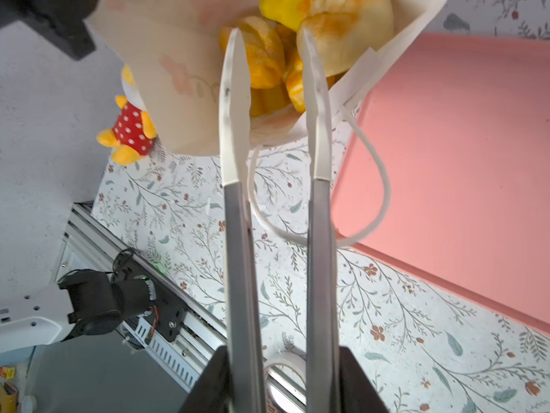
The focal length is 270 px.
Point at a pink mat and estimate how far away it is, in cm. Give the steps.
Position in the image: (507, 161)
Edge pixels: (514, 318), (520, 39)
Size in pixels = √((520 − 514)² + (318 − 39)²) = 279 px
True size ≈ 28.6 cm
Depth = focal length × true size ÷ size in pixels = 270 × 28.6 ÷ 279 = 27.7 cm
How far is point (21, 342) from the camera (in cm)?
32.5
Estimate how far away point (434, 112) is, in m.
0.331
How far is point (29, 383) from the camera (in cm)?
66.5
